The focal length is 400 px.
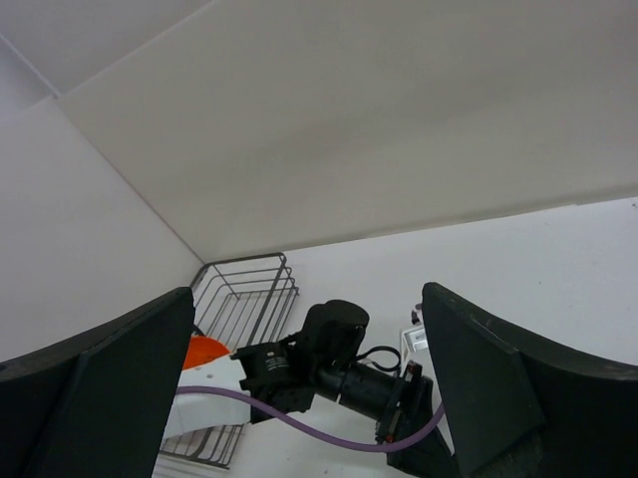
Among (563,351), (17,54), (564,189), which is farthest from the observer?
(17,54)

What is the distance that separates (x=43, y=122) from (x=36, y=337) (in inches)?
17.88

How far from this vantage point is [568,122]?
604mm

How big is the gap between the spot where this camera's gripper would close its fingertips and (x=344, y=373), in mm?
323

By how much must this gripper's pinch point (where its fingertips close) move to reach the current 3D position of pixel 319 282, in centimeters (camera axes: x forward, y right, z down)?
(71.5, 0.2, 6.9)

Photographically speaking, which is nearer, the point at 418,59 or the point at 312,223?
the point at 418,59

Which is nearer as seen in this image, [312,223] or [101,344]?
[101,344]

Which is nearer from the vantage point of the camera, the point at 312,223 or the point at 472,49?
the point at 472,49

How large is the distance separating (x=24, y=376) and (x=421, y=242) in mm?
781

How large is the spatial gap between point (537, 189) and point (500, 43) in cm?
27.3

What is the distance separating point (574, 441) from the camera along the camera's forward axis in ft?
0.199

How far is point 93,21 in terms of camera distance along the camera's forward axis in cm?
72.0

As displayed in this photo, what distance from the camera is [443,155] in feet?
2.309

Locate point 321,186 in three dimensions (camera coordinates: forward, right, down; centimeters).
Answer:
(83.3, 0.1, -11.7)

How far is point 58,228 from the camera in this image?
83.8 centimetres

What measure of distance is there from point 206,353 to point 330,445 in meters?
0.284

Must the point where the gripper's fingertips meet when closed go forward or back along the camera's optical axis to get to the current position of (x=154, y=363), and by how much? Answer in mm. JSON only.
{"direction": "back", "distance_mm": 37}

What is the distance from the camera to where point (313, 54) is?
0.637 meters

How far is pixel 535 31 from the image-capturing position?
20.91 inches

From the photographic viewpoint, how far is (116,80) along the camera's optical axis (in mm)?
781

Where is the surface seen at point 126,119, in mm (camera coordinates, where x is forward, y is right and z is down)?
(849, -423, -265)

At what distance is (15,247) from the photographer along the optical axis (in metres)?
0.765

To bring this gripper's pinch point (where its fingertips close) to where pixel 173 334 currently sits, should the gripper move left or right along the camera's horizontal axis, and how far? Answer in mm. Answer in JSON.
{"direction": "left", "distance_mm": 43}

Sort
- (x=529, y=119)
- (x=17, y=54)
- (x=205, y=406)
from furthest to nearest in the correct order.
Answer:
(x=17, y=54) > (x=529, y=119) > (x=205, y=406)

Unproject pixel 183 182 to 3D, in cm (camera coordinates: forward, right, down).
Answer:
(94.1, -32.8, -14.2)

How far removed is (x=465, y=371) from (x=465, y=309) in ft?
0.056

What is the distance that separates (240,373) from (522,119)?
563 mm
